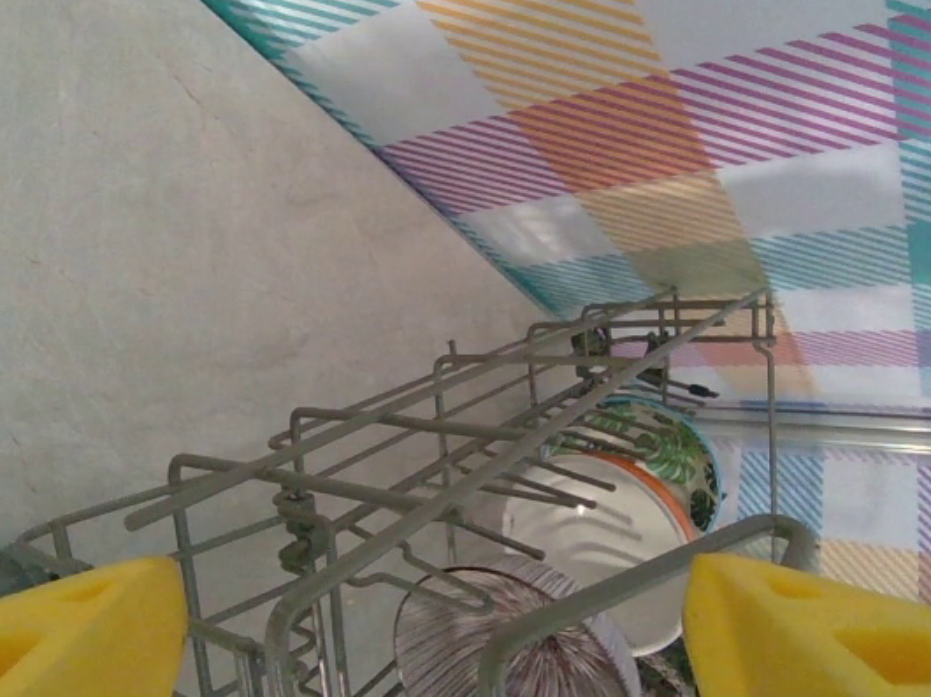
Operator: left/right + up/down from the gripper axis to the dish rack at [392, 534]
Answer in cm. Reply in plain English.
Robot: Shift 0.9 centimetres left and 3.8 centimetres down.
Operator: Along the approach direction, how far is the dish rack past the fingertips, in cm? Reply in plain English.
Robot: Something like 5.2 centimetres.
